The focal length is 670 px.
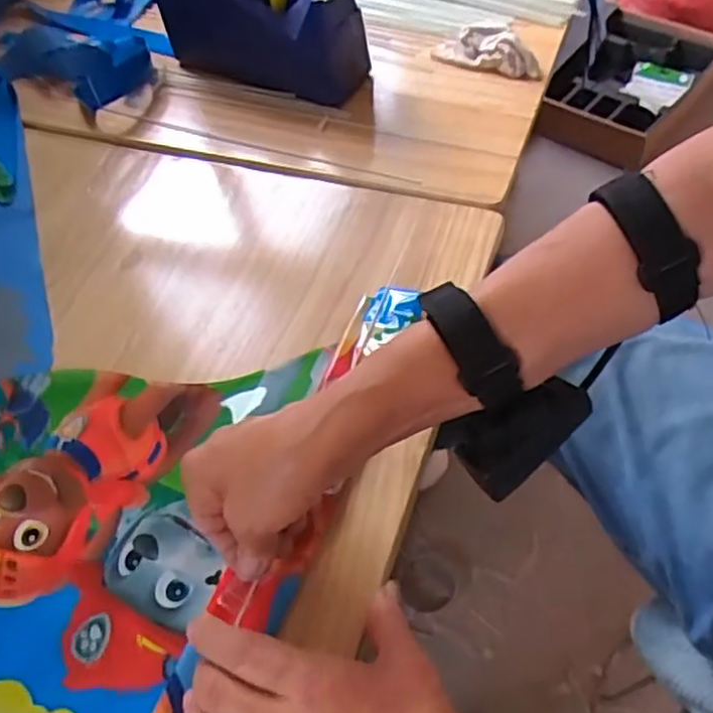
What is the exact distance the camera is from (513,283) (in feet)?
1.02

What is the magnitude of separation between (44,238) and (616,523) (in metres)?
0.52

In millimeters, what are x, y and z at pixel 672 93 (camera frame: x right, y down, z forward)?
(611, -509, 1273)

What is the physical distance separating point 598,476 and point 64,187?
0.53 metres

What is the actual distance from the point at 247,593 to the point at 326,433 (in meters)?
0.13

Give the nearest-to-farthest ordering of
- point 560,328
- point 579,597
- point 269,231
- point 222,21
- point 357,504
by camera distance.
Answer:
point 560,328, point 357,504, point 269,231, point 222,21, point 579,597

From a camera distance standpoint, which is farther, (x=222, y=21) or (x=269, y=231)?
(x=222, y=21)

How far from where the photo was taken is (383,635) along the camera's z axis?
1.167 ft

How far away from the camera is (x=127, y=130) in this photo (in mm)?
665

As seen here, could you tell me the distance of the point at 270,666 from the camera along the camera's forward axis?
1.069 ft

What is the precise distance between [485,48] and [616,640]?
27.47 inches

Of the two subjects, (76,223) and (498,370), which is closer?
(498,370)

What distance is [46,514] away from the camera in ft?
1.48

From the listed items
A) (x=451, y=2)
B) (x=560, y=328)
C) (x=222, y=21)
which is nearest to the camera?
(x=560, y=328)

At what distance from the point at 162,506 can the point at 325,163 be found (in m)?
0.33

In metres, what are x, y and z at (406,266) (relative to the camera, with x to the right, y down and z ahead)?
(0.040, -0.070, 0.524)

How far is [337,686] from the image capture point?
12.51 inches

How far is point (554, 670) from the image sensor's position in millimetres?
812

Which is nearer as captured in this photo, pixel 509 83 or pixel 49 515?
pixel 49 515

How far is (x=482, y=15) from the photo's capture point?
681mm

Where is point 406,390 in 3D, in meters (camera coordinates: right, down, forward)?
(0.024, 0.016, 0.320)

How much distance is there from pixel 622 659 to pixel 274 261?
2.101 ft

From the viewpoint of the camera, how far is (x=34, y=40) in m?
0.71
